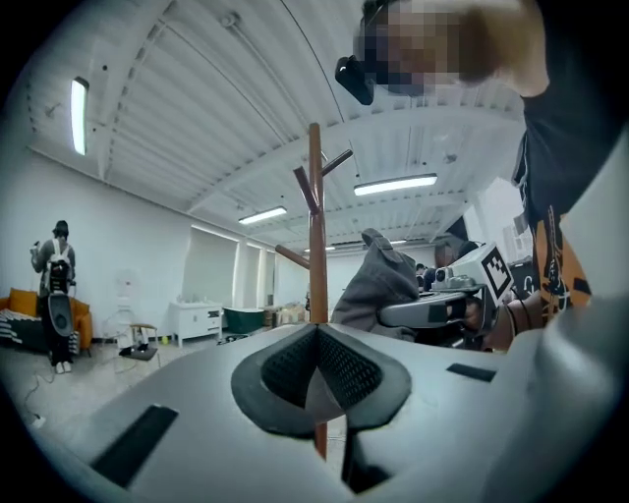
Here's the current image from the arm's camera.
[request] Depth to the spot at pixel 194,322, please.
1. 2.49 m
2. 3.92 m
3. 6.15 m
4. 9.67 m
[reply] 1. 2.49 m
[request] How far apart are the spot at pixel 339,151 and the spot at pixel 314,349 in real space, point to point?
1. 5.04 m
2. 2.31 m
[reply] 2. 2.31 m
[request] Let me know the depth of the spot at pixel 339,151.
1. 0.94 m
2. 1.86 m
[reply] 2. 1.86 m
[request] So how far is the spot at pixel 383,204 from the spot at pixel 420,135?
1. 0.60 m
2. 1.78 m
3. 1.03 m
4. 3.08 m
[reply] 2. 1.78 m
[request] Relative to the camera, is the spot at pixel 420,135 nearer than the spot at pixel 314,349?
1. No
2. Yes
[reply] 1. No
